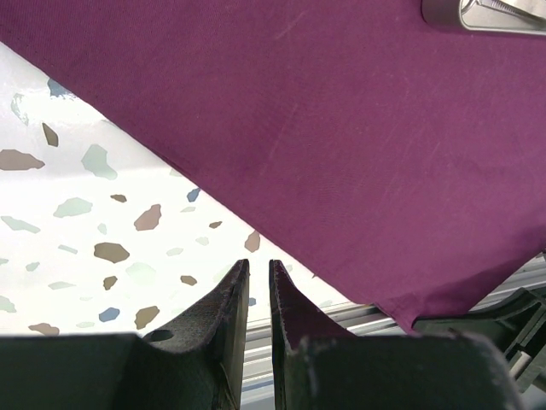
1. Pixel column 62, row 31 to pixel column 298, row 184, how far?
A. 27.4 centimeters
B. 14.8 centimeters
B
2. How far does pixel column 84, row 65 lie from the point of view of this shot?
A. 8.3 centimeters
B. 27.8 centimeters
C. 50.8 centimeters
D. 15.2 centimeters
D
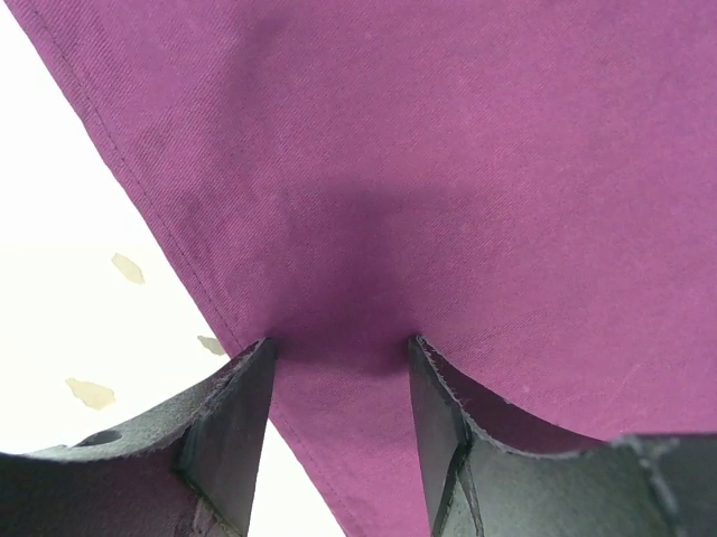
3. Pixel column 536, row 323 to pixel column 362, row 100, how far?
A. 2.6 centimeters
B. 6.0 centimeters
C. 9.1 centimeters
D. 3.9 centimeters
C
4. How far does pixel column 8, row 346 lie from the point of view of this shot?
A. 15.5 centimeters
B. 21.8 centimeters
A
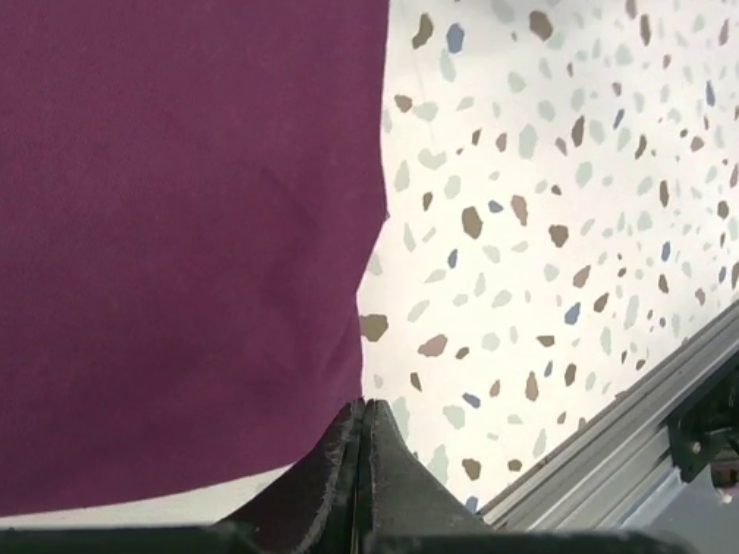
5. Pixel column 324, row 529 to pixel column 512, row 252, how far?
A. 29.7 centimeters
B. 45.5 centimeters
A
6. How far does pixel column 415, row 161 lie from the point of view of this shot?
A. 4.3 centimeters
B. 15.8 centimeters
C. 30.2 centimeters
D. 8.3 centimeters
C
